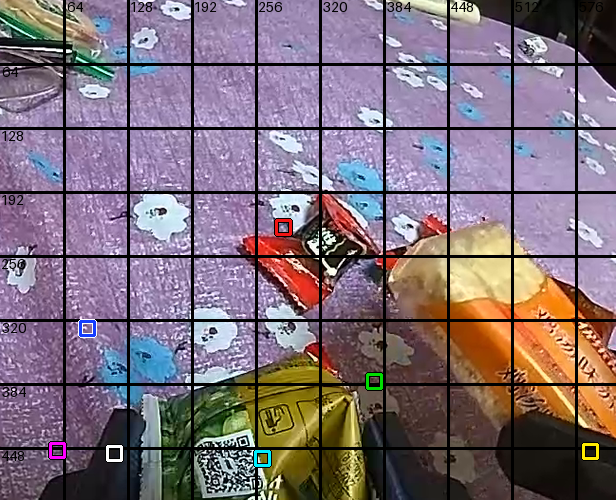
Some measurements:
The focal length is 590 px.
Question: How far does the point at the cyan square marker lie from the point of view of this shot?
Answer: It's roughly 9.9 centimeters from the lens.

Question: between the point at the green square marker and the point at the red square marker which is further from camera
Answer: The point at the red square marker lies farther out.

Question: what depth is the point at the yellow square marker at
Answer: Estimated at 11.2 centimeters.

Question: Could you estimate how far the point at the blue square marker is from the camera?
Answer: 16.4 centimeters, roughly.

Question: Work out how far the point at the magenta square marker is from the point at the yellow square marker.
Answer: Roughly 14.2 centimeters in a straight line.

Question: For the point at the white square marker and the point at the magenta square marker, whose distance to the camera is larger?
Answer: The point at the magenta square marker is further away.

